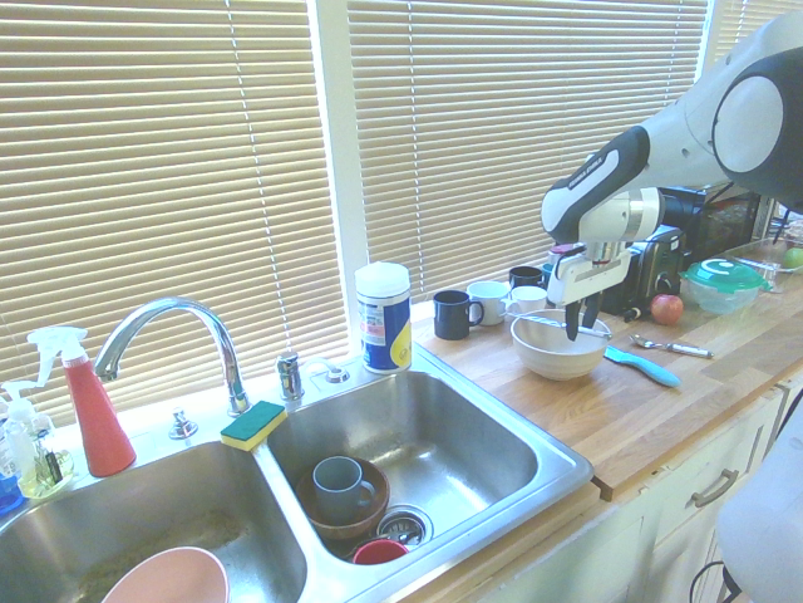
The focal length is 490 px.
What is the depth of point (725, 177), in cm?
54.2
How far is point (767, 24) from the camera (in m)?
0.431
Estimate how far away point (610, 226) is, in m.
0.726
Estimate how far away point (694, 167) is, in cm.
53.3
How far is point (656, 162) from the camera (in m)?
0.555
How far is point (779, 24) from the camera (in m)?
0.421
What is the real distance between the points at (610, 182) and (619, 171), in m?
0.021
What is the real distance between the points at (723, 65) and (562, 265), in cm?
40.9
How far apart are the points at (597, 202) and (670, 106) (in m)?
0.141
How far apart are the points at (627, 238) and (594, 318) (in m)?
0.246
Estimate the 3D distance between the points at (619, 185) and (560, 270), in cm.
25.4
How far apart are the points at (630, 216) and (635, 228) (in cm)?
2.1
